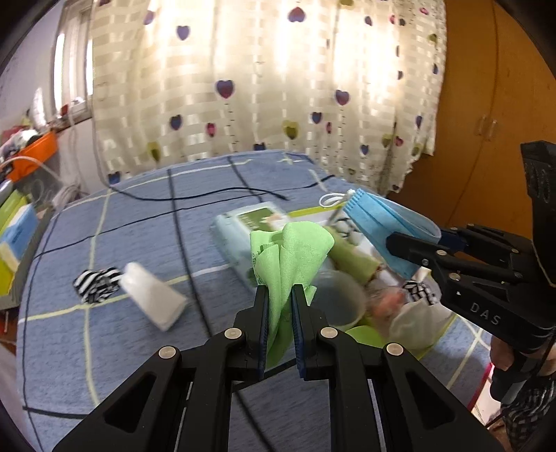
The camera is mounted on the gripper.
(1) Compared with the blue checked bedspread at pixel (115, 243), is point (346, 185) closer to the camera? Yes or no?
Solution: No
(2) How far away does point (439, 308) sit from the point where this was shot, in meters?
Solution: 0.187 m from the camera.
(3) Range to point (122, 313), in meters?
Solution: That's 0.205 m.
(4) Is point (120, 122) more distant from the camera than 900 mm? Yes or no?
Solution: No
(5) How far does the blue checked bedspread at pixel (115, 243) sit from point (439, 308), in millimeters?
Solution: My estimate is 480 mm.
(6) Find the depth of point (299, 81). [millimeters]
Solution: That's 552 mm.
